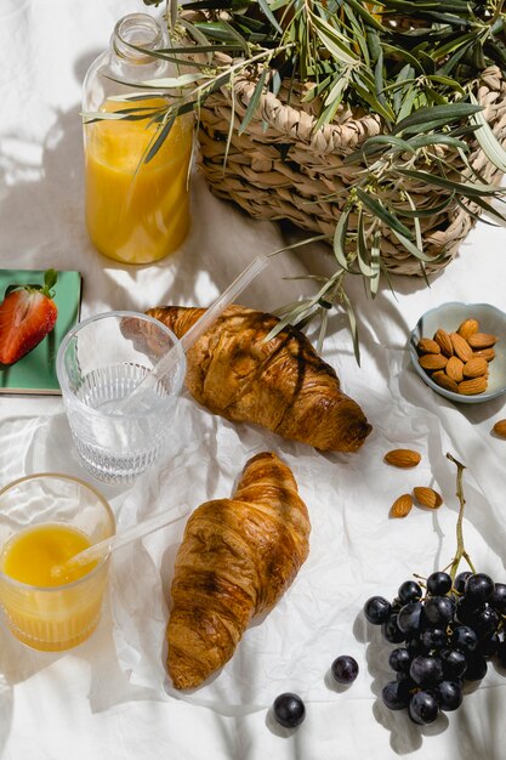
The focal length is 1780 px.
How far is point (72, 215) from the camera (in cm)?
129.3
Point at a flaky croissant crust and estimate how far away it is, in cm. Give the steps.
Location: (233, 567)
Edge pixels: (175, 686), (284, 465)
Apparent span = √((284 - 175)² + (686 - 465)²) = 246 px
True span ≈ 15.4 cm
Distance from the camera = focal length × true span / apparent span = 1780 × 15.4 / 246 = 111.4 cm
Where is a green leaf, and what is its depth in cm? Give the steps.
Location: (437, 115)
Edge pixels: (393, 128), (481, 106)
Apparent span = √((481 - 393)² + (128 - 106)²) = 91 px
True span ≈ 5.5 cm
Distance from the camera = focal length × true span / apparent span = 1780 × 5.5 / 91 = 107.6 cm
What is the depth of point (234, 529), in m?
1.120
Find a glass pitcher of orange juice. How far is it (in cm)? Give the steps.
Location: (126, 145)
Edge pixels: (129, 16), (138, 261)
Apparent span = √((138 - 129)² + (261 - 16)²) = 245 px
True span ≈ 16.5 cm
Distance from the camera = focal length × true span / apparent span = 1780 × 16.5 / 245 = 119.9 cm
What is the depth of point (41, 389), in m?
1.200
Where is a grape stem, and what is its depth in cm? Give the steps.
Location: (459, 522)
Edge pixels: (454, 457), (454, 579)
Apparent span = 579 - 457 = 122 px
True span ≈ 7.8 cm
Distance from the camera = focal length × true span / apparent span = 1780 × 7.8 / 122 = 113.8 cm
